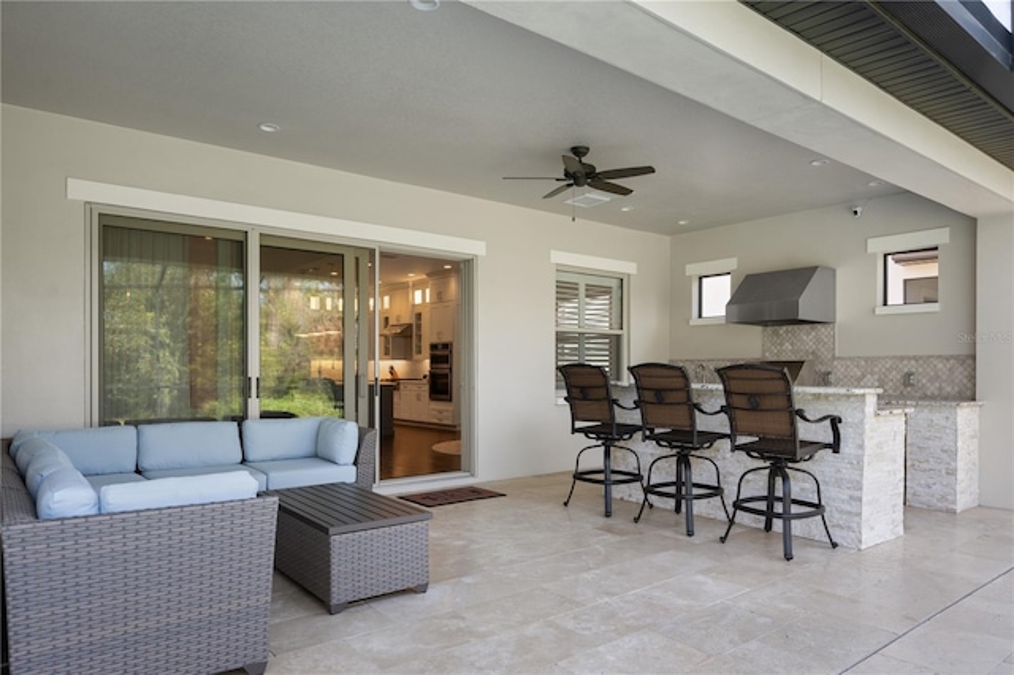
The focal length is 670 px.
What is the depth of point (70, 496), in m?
2.28
